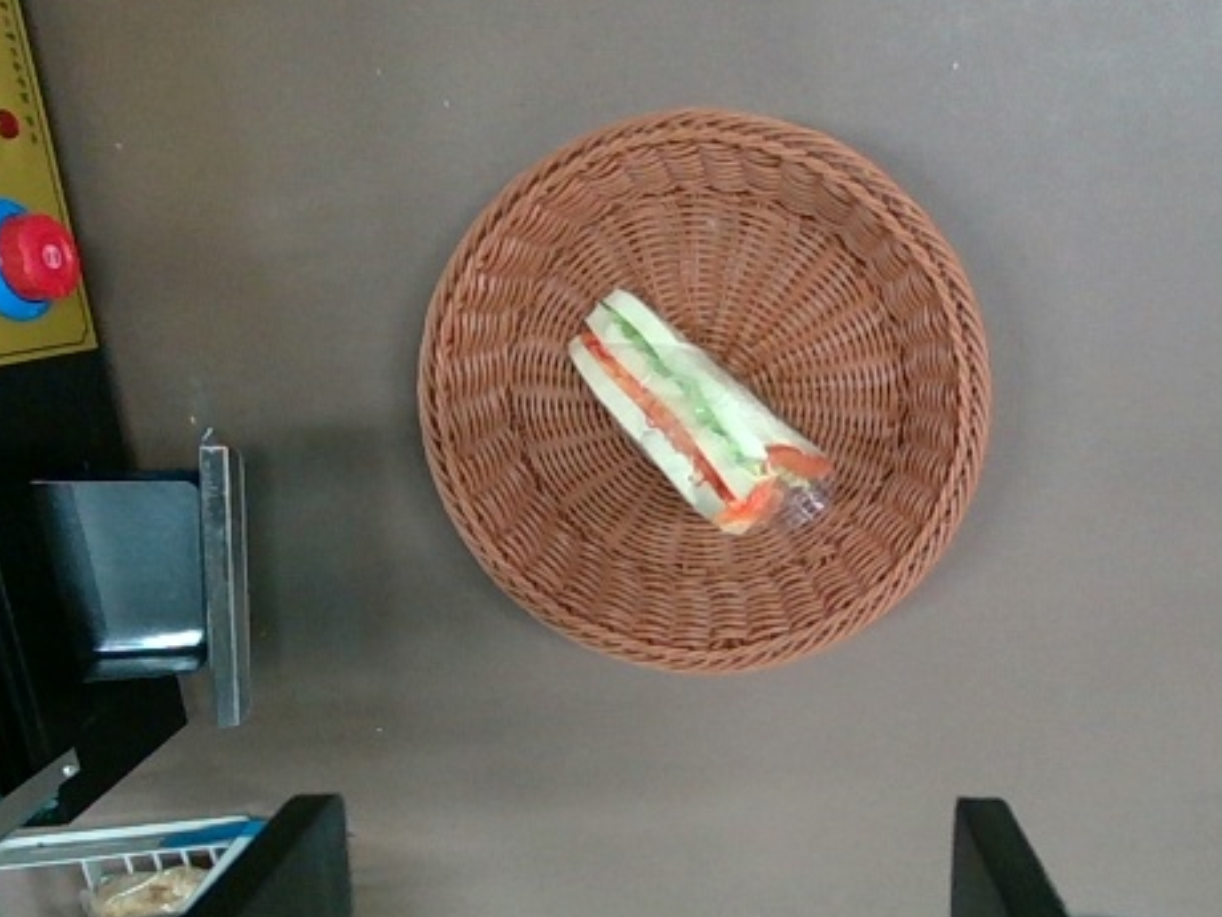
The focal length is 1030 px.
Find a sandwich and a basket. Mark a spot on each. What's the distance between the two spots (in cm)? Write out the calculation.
Sandwich: pixel (692, 410), depth ≈ 48.4 cm
Basket: pixel (904, 338), depth ≈ 54.9 cm
Difference across the image ≈ 11.8 cm
Depth difference = 54.9 - 48.4 = 6.5 cm
Straight-line distance = √(difference across the image² + depth difference²) = √(11.8² + 6.5²) = 13.5 cm
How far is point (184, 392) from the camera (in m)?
0.593
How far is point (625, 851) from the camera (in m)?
0.670
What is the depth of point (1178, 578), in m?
0.604
